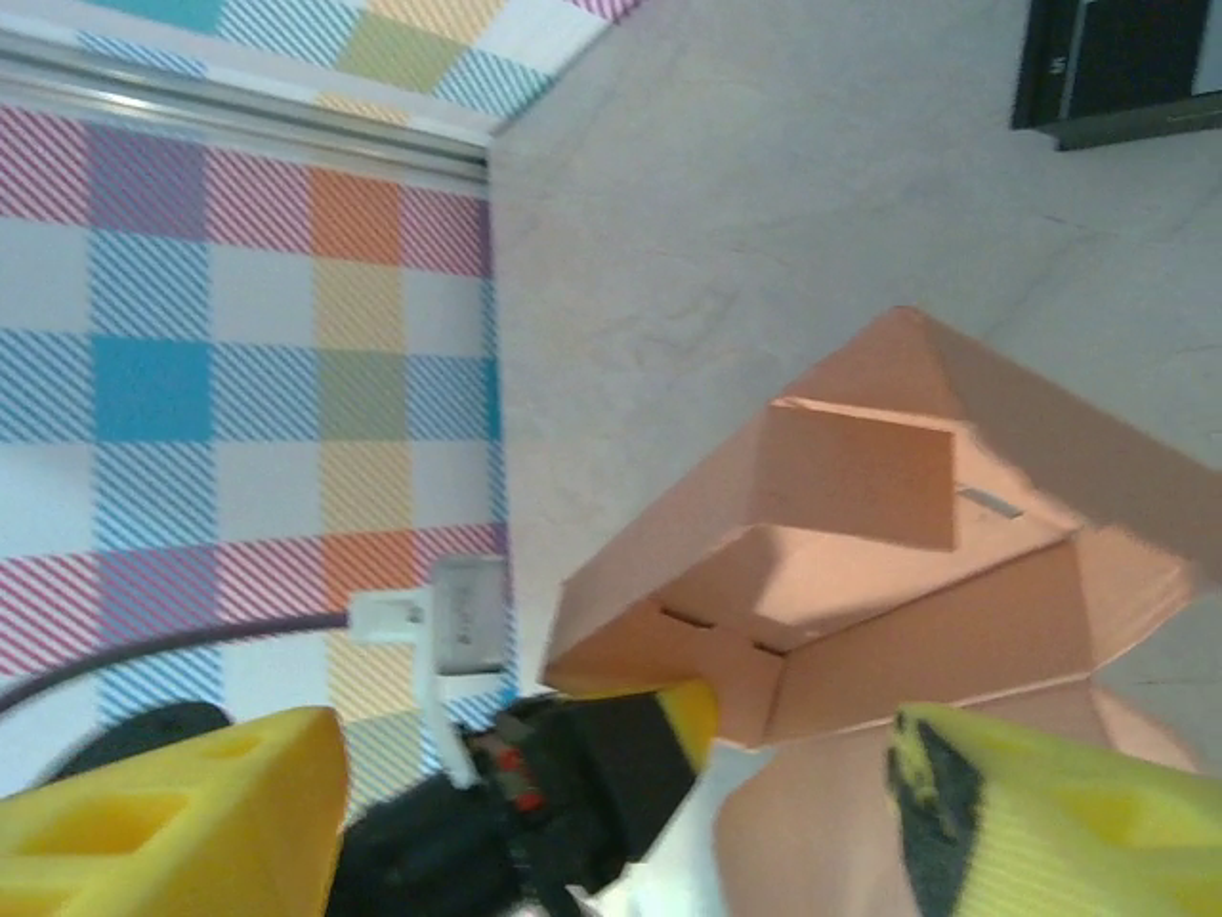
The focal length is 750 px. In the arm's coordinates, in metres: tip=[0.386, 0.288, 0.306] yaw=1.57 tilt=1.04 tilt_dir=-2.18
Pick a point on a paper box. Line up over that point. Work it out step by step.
Paper box: pixel (860, 554)
Spot straight below the gripper: (1120, 622)
Gap right in the picture ≈ -0.072 m
Gap up in the picture ≈ 0.014 m
Picture right, in the arm's axes = (cos(yaw), sin(yaw)) = (cos(1.57), sin(1.57)) = (0.001, 1.000)
Picture up, in the arm's axes = (-sin(yaw), cos(yaw)) = (-1.000, 0.001)
Move = gap right × picture right + gap up × picture up = -0.072 × (0.001, 1.000) + 0.014 × (-1.000, 0.001) = (-0.014, -0.072) m
Target = tip + move = (0.386, 0.288) + (-0.014, -0.072) = (0.372, 0.216) m
Distance to move = √((-0.014)² + (-0.072)²) = 0.073 m
Lined up already (within 0.02 m)? 0.073 ≥ 0.02, so no
